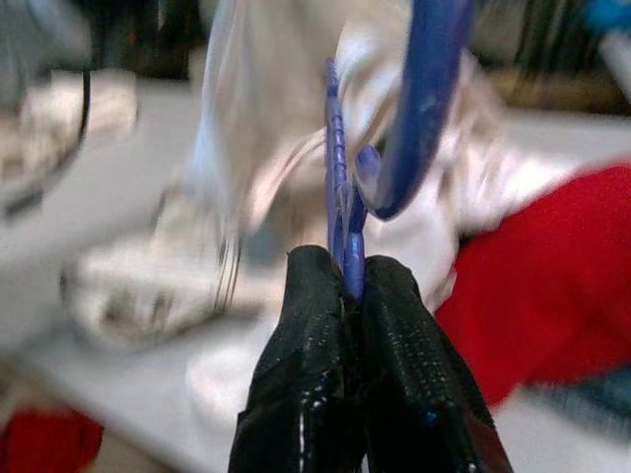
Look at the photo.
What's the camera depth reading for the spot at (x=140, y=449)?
268 millimeters.

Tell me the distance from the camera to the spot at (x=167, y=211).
384 millimeters.

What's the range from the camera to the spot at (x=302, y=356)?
59 millimeters.

